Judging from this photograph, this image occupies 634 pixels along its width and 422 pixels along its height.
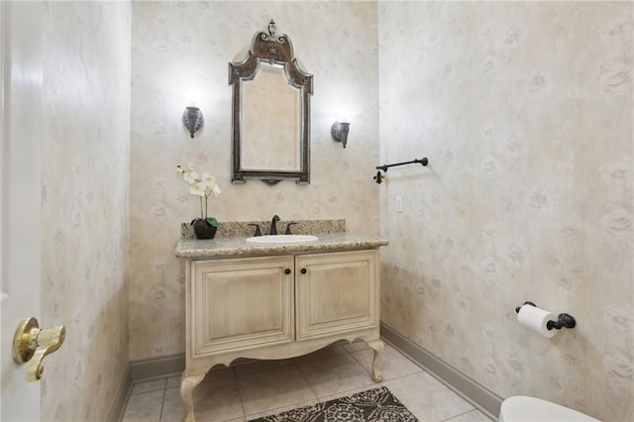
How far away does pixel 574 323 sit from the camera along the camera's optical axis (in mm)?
1224

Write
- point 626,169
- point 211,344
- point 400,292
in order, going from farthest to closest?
point 400,292 > point 211,344 > point 626,169

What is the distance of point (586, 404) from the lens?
120 cm

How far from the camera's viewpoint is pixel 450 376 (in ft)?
5.94

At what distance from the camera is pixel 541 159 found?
4.40ft

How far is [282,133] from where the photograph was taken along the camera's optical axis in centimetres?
222

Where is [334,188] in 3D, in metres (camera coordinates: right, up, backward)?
(0.14, 0.18, -2.39)

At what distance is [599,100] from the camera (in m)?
1.15

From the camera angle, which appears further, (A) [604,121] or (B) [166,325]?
(B) [166,325]

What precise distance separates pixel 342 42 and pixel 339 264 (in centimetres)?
179

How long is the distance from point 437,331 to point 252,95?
2.03 metres

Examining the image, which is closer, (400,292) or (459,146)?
(459,146)

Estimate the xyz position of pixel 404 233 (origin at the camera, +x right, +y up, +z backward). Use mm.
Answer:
(658, -167, -2258)

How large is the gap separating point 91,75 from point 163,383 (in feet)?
5.78

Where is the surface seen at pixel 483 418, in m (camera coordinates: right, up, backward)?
(0.86, -1.07, -1.56)

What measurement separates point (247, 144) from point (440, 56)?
1395 mm

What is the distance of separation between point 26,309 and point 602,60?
184 centimetres

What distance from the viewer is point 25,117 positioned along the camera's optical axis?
1.64ft

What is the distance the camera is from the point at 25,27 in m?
0.50

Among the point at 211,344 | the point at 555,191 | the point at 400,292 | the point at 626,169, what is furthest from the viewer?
the point at 400,292

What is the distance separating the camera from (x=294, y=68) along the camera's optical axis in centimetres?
223

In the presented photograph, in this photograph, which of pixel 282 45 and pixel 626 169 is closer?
pixel 626 169

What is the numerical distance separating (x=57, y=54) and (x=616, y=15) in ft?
6.19
